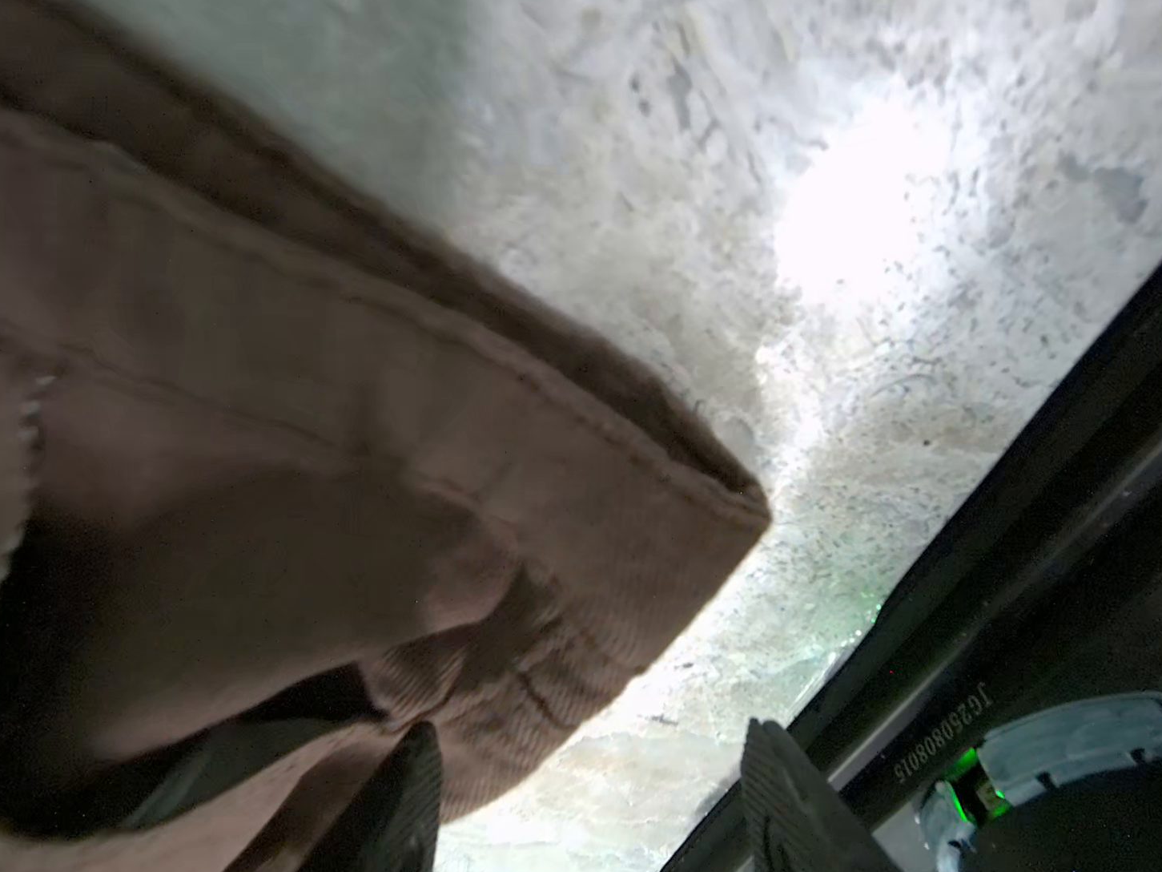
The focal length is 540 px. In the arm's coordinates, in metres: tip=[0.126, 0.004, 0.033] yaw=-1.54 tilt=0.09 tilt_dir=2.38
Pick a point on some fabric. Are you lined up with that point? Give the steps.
Fabric: pixel (342, 502)
Spot straight below the gripper: (593, 615)
Error right in the image ≈ -0.045 m
Error up in the image ≈ 0.033 m
Image right, in the arm's axes = (cos(yaw), sin(yaw)) = (cos(-1.54), sin(-1.54)) = (0.031, -1.000)
Image up, in the arm's axes = (-sin(yaw), cos(yaw)) = (1.000, 0.031)
Move = error right × image right + error up × image up = -0.045 × (0.031, -1.000) + 0.033 × (1.000, 0.031) = (0.032, 0.046) m
New position = tip + move = (0.126, 0.004) + (0.032, 0.046) = (0.158, 0.050) m
Distance to move = √(0.032² + 0.046²) = 0.056 m
Lined up (within 0.02 m)? 0.056 ≥ 0.02, so no
